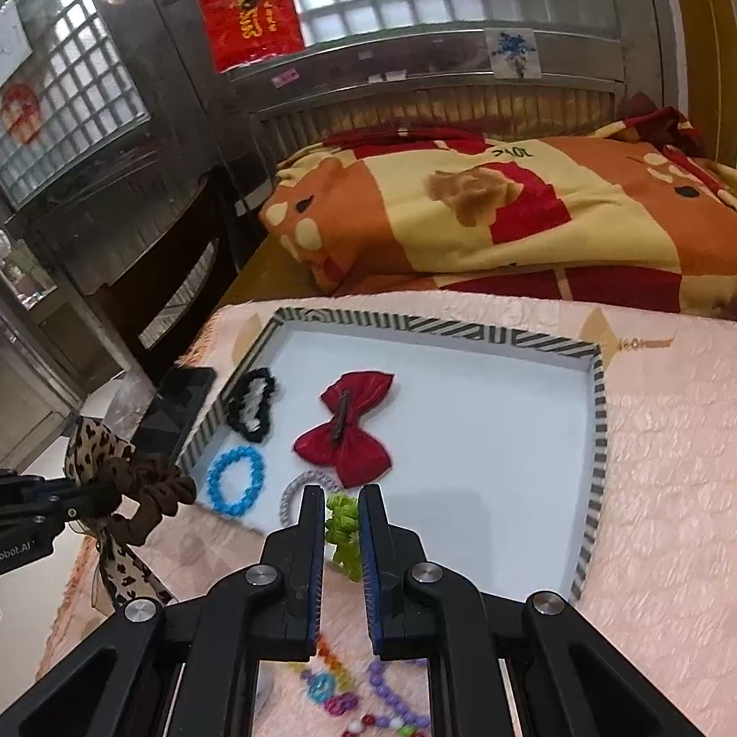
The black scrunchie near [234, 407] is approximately 4 cm in width.
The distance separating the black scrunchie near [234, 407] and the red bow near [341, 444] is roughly 12 cm.
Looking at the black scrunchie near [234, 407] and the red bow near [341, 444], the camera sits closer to the red bow.
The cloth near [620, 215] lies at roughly 26 cm from the camera.
